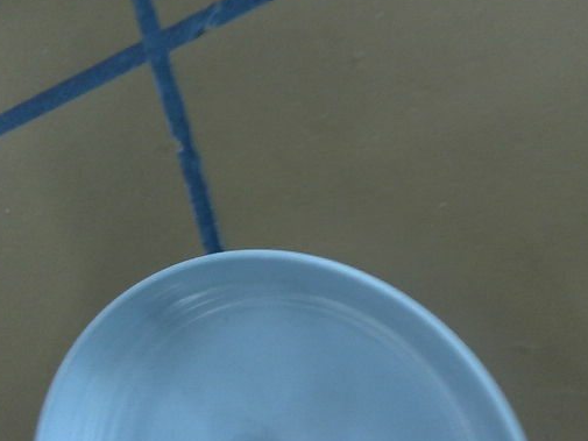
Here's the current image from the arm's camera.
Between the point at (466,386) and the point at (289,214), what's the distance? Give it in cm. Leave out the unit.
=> 9
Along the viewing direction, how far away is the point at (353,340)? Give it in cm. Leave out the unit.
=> 20
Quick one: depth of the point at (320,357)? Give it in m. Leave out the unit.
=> 0.21
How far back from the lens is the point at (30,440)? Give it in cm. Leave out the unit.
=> 26
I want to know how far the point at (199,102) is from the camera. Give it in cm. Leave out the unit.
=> 24
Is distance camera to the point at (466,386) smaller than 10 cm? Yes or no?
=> no
